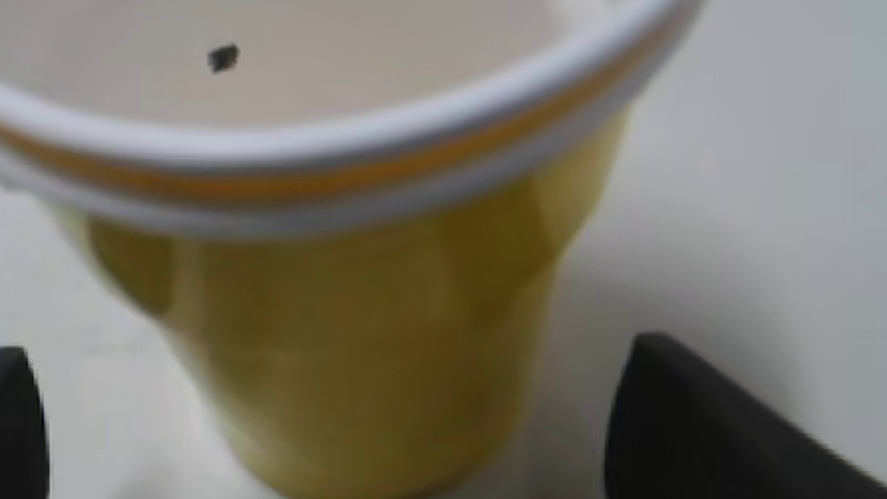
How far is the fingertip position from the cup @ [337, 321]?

4.4 cm

